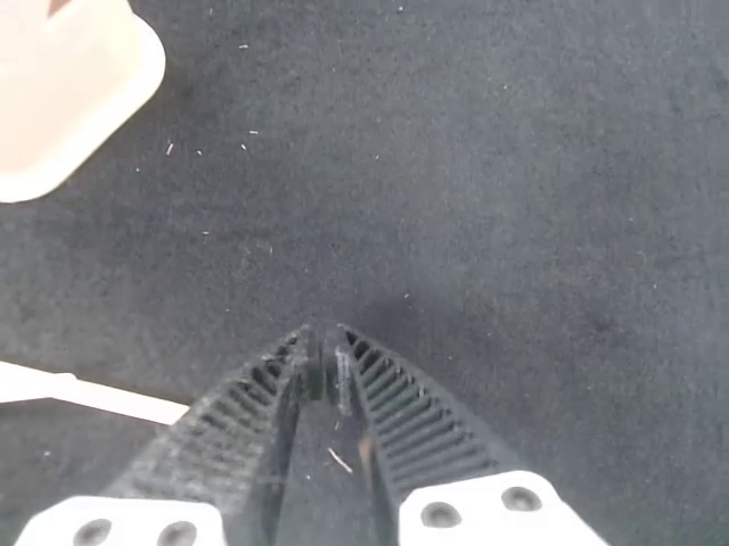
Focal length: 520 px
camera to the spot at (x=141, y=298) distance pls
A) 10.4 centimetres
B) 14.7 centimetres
B) 14.7 centimetres
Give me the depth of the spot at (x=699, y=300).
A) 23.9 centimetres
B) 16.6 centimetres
B) 16.6 centimetres
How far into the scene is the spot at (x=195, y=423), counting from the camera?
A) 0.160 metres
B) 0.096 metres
B) 0.096 metres
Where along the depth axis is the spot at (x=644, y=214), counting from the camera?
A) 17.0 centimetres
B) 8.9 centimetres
A) 17.0 centimetres
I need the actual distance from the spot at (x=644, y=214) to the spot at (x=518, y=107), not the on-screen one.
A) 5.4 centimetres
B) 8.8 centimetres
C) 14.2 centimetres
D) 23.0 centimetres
A) 5.4 centimetres
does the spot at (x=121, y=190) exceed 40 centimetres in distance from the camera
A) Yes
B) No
B) No
